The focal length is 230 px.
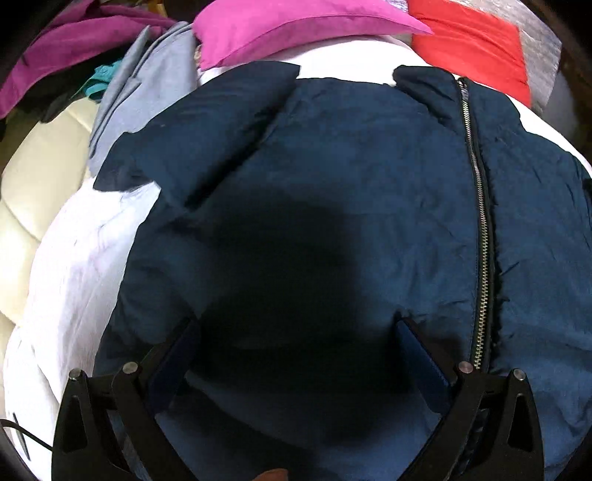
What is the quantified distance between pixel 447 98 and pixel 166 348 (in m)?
0.30

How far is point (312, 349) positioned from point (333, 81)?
246 mm

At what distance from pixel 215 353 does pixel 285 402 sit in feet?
0.15

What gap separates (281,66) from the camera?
182 millimetres

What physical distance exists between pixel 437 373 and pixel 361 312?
0.168 ft

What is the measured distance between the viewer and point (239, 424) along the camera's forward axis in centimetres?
8.8

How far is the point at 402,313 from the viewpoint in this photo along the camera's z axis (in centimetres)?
10.7

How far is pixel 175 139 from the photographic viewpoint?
0.14 m

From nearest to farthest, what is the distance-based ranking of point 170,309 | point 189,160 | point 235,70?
1. point 170,309
2. point 189,160
3. point 235,70

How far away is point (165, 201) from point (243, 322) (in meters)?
0.11

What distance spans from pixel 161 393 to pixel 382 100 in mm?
258

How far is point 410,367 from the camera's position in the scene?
8.5cm

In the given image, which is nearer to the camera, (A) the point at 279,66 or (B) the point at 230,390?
(B) the point at 230,390

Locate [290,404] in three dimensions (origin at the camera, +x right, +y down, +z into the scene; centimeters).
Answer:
(-0.2, 7.4, 9.2)

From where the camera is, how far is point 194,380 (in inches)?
4.04

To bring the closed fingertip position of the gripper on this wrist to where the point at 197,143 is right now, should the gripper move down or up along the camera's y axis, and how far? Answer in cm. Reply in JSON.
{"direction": "up", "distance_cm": 11.6}

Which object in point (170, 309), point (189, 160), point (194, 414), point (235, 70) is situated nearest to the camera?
point (194, 414)

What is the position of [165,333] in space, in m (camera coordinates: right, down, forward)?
(-0.076, 0.047, 0.112)

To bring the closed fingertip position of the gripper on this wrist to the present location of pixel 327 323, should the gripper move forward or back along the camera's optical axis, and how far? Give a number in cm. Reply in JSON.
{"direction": "back", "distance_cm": 2.2}

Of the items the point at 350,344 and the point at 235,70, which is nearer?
the point at 350,344

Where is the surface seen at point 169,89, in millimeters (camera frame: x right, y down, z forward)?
(-256, -334, 318)

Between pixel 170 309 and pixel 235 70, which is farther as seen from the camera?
pixel 235 70

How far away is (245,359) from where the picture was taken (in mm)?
107

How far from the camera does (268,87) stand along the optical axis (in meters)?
0.17

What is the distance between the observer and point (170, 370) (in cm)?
7.3

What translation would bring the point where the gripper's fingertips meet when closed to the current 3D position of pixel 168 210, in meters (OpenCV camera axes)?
(-0.094, -0.067, 0.018)

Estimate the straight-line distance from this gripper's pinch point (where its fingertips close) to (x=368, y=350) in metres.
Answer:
0.05
